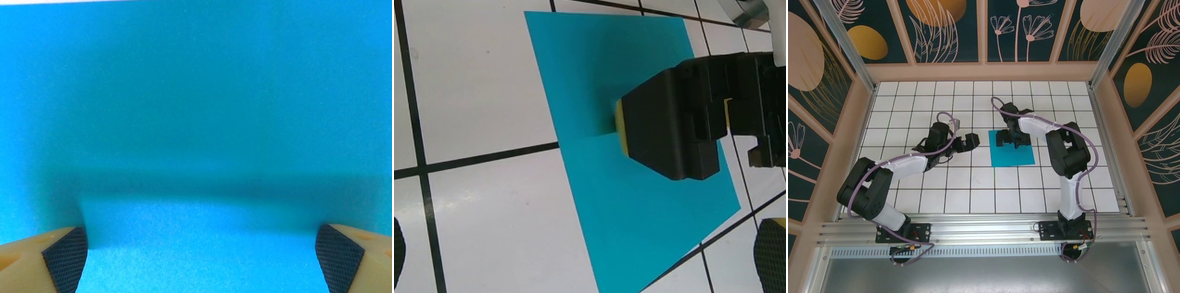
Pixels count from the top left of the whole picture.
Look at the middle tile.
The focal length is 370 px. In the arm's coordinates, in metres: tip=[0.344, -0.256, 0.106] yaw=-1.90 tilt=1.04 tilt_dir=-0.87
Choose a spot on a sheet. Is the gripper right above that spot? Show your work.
Sheet: pixel (650, 219)
Spot straight below the gripper: (434, 236)
Gap right in the image ≈ 0.150 m
Gap up in the image ≈ 0.013 m
Image right, in the arm's axes = (cos(yaw), sin(yaw)) = (cos(-1.90), sin(-1.90)) = (-0.323, -0.946)
Image up, in the arm's axes = (-sin(yaw), cos(yaw)) = (0.946, -0.323)
Move = gap right · image right + gap up · image up = 0.150 · (-0.323, -0.946) + 0.013 · (0.946, -0.323) = (-0.036, -0.146) m
Target = tip + move = (0.344, -0.256) + (-0.036, -0.146) = (0.308, -0.402) m
Distance to move = √((-0.036)² + (-0.146)²) = 0.150 m
Lined up (within 0.02 m)? 0.150 ≥ 0.02, so no
